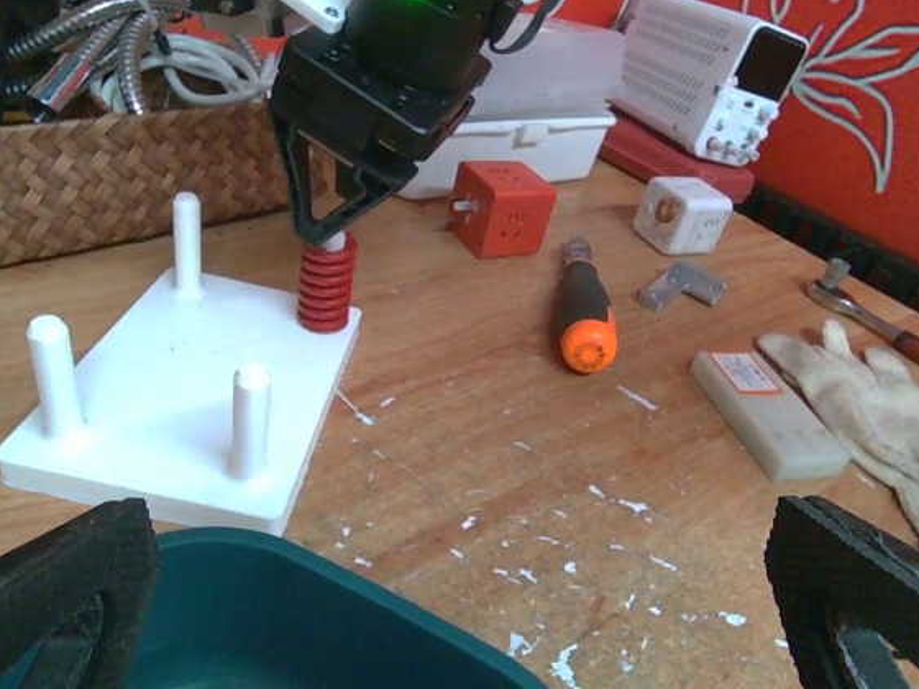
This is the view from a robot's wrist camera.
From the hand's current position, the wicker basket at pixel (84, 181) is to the left.
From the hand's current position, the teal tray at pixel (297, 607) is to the left.
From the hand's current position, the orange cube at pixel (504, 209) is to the right.
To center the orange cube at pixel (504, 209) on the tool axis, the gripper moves 32 millimeters to the right and 73 millimeters down.
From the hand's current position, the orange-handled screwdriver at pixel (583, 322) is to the right.
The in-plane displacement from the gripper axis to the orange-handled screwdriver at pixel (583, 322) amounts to 74 millimeters to the right and 107 millimeters down.
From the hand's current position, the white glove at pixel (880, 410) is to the right.
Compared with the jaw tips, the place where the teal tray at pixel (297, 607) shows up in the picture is lower.
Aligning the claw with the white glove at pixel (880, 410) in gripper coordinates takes 281 millimeters to the right and 177 millimeters down.
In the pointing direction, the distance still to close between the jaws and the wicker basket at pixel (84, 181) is 294 millimeters.
